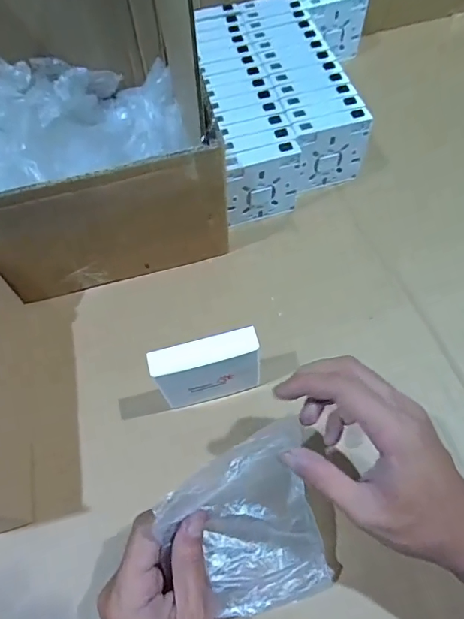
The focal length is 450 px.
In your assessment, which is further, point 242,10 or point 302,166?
point 242,10

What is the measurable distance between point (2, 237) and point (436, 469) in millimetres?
398

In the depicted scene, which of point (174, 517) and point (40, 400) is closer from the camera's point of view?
point (174, 517)

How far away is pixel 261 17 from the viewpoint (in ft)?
1.841

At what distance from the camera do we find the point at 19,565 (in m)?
0.360

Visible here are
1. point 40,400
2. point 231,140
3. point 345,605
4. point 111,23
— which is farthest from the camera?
point 111,23

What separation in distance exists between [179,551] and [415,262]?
36.2 centimetres

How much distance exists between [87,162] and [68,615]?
40.2 cm

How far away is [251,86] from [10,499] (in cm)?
47.5

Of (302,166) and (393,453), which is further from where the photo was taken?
(302,166)

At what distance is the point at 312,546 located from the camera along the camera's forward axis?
1.063 feet

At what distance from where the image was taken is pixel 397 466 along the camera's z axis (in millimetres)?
258

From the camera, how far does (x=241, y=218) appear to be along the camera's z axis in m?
0.511

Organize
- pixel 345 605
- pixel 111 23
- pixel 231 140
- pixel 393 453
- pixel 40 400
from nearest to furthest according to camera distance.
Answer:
pixel 393 453 < pixel 345 605 < pixel 40 400 < pixel 231 140 < pixel 111 23

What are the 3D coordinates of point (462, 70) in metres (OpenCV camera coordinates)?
(0.301, -0.312, 0.588)

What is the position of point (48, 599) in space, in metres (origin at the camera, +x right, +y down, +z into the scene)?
(-0.142, 0.225, 0.348)

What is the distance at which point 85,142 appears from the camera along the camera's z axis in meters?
0.479

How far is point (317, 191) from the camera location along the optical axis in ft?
1.764

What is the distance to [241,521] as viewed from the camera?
1.020 ft

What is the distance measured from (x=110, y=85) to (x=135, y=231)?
27.2cm

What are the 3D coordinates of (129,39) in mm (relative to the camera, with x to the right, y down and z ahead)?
(-131, -346, 576)

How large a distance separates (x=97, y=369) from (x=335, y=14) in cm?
54.5

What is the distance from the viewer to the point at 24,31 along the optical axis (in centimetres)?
54.1
